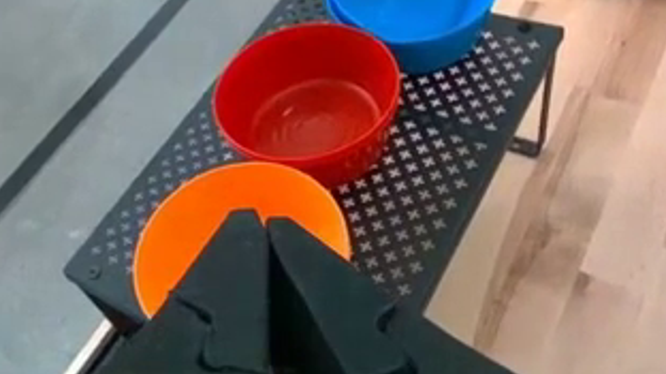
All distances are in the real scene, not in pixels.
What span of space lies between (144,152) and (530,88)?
148.8 cm

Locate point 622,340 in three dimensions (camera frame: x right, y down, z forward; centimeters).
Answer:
(19.2, 10.3, 52.2)

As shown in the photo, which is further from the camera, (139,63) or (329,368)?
(139,63)

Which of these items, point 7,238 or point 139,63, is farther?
point 139,63

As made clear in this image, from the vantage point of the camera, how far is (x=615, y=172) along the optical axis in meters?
0.599

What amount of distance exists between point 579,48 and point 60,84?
1.759 metres

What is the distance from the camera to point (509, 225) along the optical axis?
0.584 metres

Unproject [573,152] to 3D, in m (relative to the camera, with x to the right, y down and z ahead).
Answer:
(0.194, -0.030, 0.615)

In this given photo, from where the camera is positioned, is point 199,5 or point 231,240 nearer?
point 231,240

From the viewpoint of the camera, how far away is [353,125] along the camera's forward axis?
1.582ft

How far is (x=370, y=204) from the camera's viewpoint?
0.447 metres

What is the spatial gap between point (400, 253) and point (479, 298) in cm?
14.9

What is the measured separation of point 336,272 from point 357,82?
1.344 ft

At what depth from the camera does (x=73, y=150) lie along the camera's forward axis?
1874mm

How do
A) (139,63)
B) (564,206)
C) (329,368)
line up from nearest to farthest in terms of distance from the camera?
(329,368) < (564,206) < (139,63)

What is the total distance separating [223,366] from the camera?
0.205 ft

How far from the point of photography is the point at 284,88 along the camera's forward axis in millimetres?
494

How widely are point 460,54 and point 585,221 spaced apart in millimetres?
179

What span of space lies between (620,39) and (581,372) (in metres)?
0.325

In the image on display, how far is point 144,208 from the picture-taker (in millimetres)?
470

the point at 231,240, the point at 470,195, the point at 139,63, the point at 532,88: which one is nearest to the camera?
the point at 231,240

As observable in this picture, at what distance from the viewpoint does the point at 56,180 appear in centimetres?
181.6

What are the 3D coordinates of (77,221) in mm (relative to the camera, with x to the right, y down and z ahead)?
(-658, 92, 1721)
